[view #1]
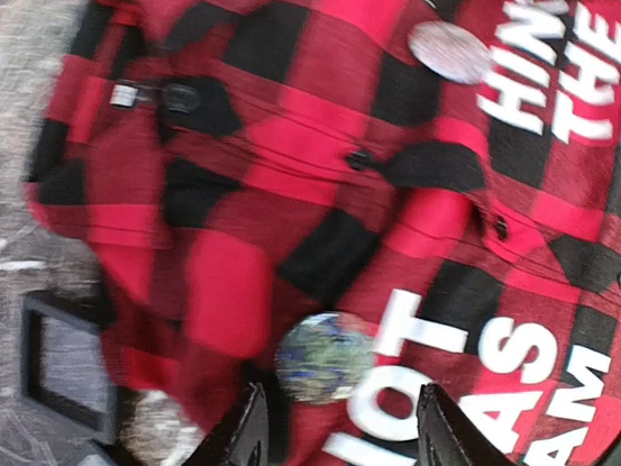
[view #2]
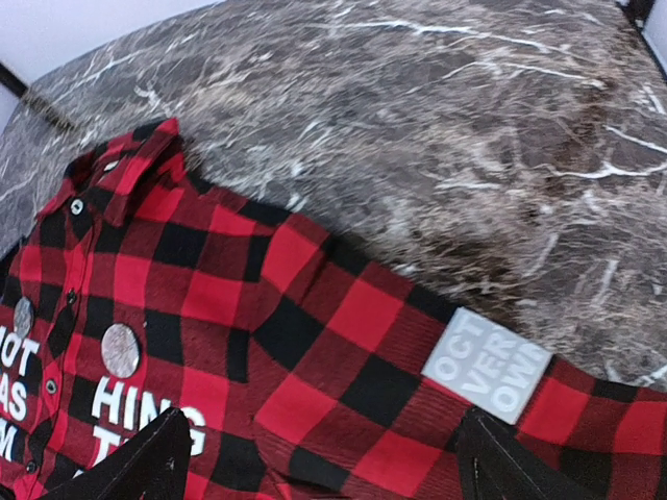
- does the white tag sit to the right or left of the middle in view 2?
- Right.
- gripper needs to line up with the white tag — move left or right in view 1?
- Left.
